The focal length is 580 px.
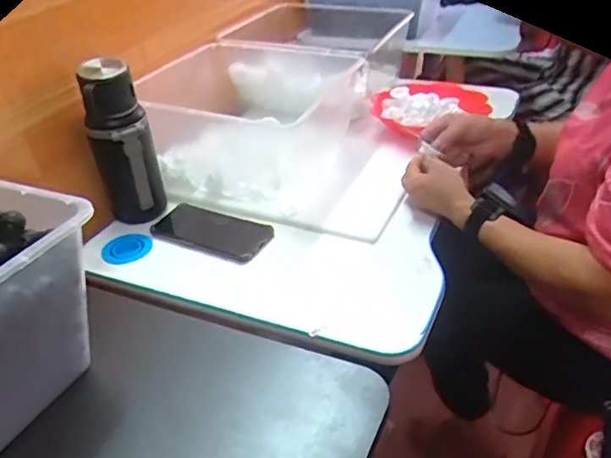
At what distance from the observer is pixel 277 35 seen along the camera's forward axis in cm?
121.6

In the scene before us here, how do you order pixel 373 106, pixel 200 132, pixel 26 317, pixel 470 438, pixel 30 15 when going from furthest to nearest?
pixel 470 438, pixel 373 106, pixel 200 132, pixel 30 15, pixel 26 317

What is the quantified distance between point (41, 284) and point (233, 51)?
2.206ft

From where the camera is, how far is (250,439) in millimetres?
408

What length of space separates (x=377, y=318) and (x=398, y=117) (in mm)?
326

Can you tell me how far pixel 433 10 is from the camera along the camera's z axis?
1.201 meters

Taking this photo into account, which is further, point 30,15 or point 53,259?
point 30,15

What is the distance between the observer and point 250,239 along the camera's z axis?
804 mm

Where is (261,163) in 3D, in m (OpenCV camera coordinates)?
(-0.060, -0.091, 0.802)

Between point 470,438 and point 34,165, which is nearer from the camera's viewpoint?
point 34,165

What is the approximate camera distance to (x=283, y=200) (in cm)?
81.0

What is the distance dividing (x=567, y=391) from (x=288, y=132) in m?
0.514

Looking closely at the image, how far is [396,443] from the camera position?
4.177ft

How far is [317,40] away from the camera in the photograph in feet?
3.987

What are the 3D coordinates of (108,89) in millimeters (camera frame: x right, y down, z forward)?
(-239, -169, 704)

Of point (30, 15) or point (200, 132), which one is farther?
point (200, 132)

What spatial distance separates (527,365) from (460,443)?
523 millimetres

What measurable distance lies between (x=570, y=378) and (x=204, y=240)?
532 millimetres

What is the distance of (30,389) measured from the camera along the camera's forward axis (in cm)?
41.5

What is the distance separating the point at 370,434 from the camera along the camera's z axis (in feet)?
1.352

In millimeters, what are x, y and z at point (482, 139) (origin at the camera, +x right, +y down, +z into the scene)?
(296, -149, 966)

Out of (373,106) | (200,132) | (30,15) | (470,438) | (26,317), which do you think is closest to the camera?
(26,317)

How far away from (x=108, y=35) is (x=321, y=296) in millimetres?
482
